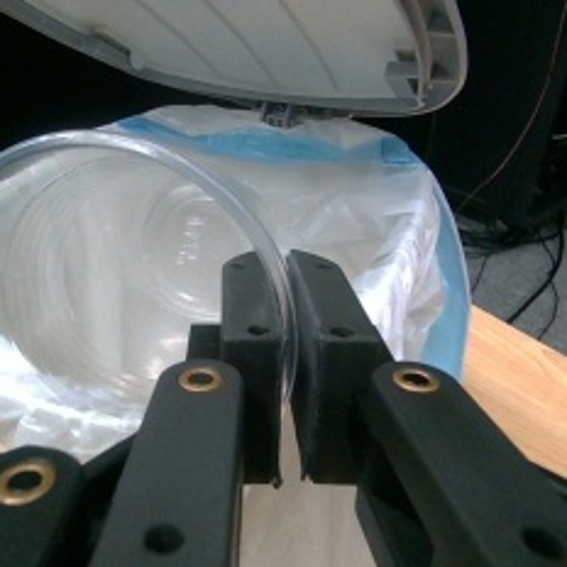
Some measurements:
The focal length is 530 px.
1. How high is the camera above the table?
around 340 millimeters
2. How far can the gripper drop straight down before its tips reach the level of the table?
around 269 millimeters
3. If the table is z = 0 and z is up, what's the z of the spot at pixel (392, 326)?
around 230 millimeters
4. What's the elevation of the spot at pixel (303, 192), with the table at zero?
around 222 millimeters
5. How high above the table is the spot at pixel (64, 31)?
around 295 millimeters
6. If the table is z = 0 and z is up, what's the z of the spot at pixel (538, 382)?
around 0 millimeters
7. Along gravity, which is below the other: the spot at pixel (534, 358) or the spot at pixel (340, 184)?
the spot at pixel (534, 358)
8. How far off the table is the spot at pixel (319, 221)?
around 217 millimeters
